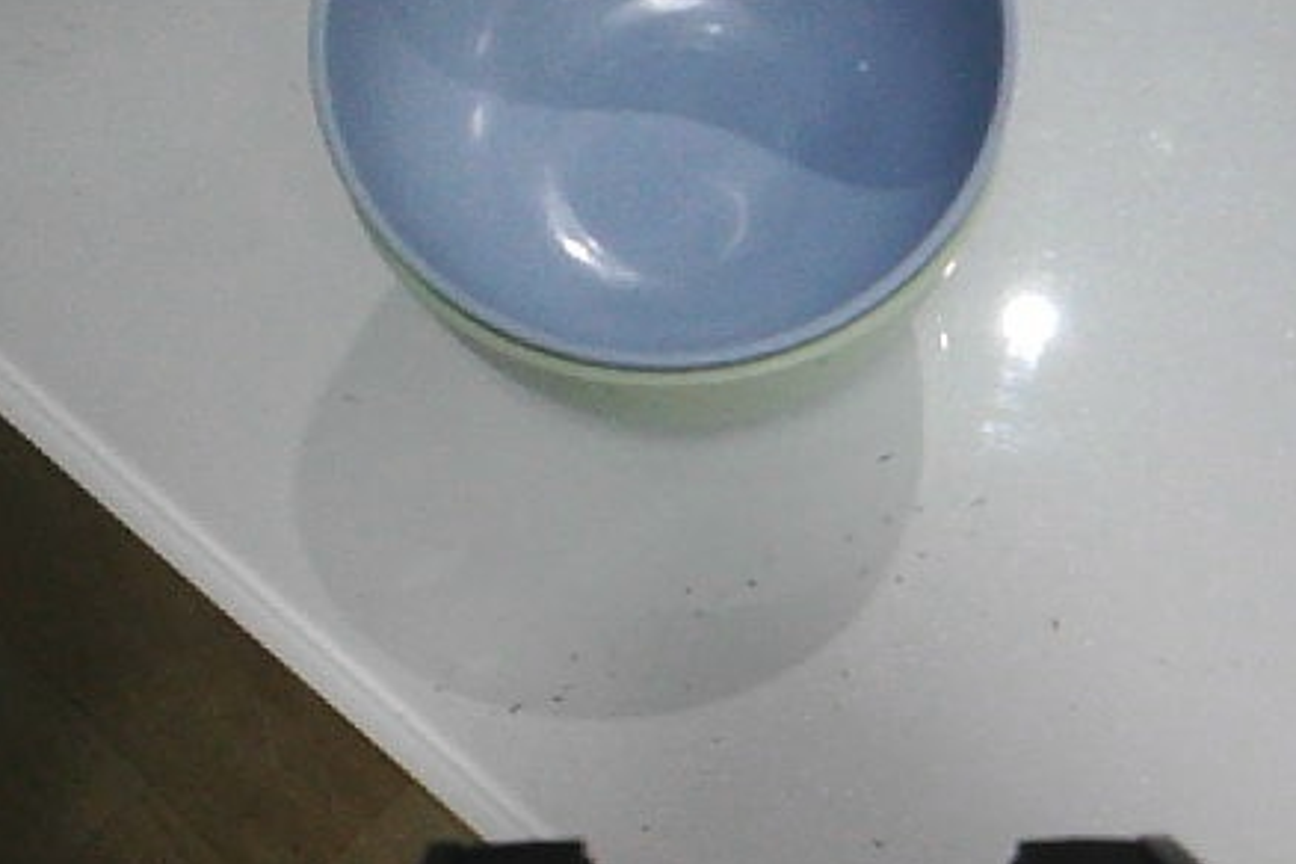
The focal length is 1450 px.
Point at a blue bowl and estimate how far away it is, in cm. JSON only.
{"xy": [646, 125], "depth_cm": 34.2}
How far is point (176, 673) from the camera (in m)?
1.11
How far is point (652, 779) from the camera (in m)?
0.30
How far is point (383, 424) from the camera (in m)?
0.34
